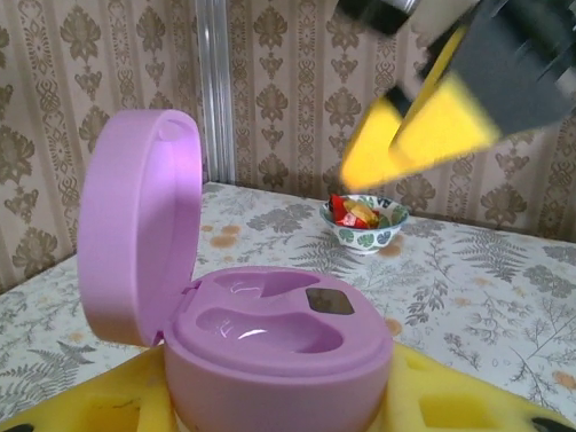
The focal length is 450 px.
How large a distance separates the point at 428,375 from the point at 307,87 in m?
0.78

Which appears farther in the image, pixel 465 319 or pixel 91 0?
pixel 91 0

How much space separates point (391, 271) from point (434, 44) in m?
0.38

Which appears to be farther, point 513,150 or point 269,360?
point 513,150

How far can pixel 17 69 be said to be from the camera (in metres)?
0.53

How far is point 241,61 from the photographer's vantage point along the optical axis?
2.768 feet

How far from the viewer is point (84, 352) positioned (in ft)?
1.46

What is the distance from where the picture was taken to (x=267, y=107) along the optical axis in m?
0.86

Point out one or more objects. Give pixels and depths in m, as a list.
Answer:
- lilac charging case (269,368): 0.061 m

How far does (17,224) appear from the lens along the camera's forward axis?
22.07 inches

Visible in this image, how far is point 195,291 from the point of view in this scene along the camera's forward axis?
86 mm

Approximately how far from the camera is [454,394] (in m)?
0.07

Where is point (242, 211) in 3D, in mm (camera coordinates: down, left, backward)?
(-8, 80, -771)

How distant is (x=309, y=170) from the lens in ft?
2.85

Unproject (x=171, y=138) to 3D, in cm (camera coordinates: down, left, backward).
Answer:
(-1.6, 2.4, -9.1)

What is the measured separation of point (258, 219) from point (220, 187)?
0.17 meters

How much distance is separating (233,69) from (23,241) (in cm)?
49.1

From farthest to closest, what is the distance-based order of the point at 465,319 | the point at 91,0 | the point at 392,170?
1. the point at 91,0
2. the point at 465,319
3. the point at 392,170
